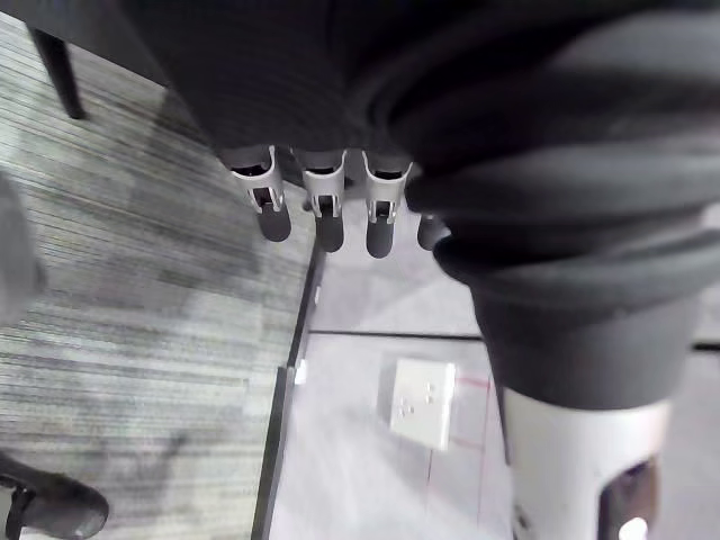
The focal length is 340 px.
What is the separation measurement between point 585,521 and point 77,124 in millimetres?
710

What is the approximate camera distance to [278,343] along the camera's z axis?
0.675 m

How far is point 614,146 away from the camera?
44 millimetres

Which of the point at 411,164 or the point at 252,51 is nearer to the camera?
the point at 252,51

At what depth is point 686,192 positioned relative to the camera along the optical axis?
0.144 ft

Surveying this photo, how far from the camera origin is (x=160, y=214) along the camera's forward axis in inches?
22.25

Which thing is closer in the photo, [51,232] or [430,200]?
[430,200]

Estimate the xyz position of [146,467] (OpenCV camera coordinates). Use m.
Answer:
(-0.361, 0.301, 0.553)

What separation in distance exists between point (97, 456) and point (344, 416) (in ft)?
1.277

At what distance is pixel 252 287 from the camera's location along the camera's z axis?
0.646 meters

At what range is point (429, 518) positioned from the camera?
0.329m

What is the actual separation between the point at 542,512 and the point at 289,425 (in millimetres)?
620

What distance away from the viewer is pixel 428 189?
0.208 feet

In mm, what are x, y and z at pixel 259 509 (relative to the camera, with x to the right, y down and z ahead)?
(-205, 424, 637)

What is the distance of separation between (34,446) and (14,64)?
1.773ft

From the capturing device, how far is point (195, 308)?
0.592 meters

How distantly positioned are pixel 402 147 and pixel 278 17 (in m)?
0.029

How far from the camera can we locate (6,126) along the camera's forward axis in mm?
461

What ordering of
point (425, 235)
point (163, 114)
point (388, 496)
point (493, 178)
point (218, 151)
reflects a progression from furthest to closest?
point (163, 114) > point (388, 496) > point (425, 235) > point (218, 151) > point (493, 178)

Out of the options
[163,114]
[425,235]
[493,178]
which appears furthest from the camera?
[163,114]

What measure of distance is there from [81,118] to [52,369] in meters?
0.375

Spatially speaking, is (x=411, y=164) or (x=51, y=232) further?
(x=51, y=232)

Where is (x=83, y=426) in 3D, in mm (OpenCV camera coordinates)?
(-427, 216, 508)
